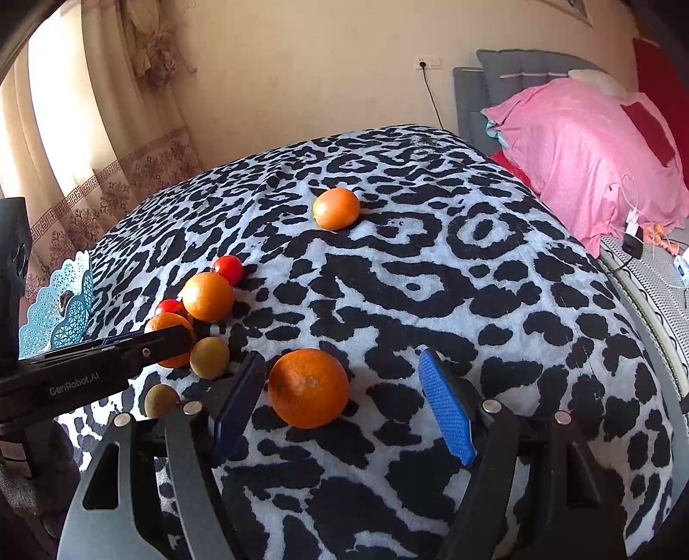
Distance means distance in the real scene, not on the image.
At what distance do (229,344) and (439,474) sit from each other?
0.151 metres

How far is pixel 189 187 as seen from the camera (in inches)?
17.22

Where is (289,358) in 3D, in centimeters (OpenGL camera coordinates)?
(-2.4, -3.4, -11.7)

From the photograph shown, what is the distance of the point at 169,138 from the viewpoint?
115.0cm

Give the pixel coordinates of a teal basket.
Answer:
[60,310]

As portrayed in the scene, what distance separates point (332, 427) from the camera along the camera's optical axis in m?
0.120

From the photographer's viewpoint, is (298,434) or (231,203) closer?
(298,434)

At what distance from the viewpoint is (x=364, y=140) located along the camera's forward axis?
1.304ft

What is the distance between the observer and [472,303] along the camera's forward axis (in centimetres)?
15.2

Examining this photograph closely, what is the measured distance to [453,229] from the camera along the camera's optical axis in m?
0.202

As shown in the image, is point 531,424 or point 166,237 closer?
point 531,424

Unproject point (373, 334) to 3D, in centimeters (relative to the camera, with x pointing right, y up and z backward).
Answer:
(1.9, -2.9, -15.3)

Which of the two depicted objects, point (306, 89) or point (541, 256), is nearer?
point (541, 256)

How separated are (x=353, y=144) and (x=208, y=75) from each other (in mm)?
1469

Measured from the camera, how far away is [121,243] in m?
0.355

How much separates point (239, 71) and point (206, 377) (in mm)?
1687

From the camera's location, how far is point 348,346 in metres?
0.151

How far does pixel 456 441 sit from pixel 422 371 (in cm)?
4.5

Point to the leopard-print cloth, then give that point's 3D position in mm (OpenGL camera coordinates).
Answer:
(431, 302), at (56, -11, -160)
